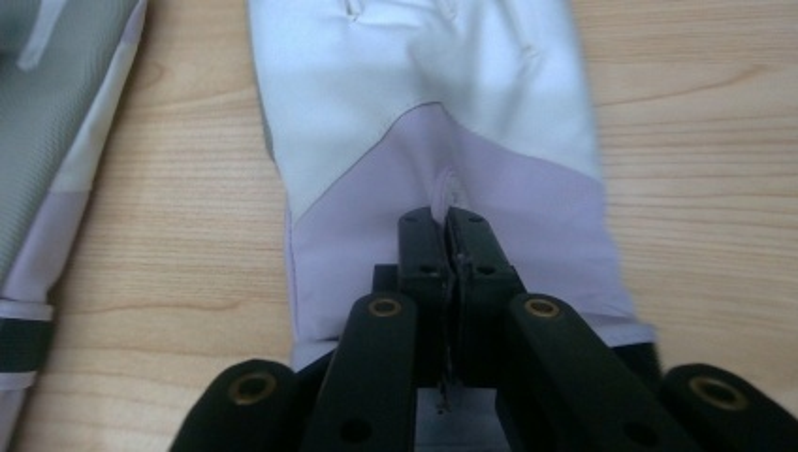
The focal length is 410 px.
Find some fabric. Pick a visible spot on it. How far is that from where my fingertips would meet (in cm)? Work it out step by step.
Where the fingertips would meet: at (430, 249), depth ~ 11.2 cm
Fabric: at (424, 96), depth ~ 14.2 cm
Ahead = object depth - fingertip depth = 14.2 - 11.2 = 3.0 cm
Right of the fingertips ~ 0.0 cm
Down from the fingertips ~ -5.1 cm
Straight-line distance = sqrt(ahead**2 + right**2 + down**2) = sqrt(3.0**2 + 0.0**2 + (-5.1)**2) = 5.9 cm
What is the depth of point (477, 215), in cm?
10.9
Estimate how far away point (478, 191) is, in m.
0.13
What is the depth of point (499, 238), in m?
0.12
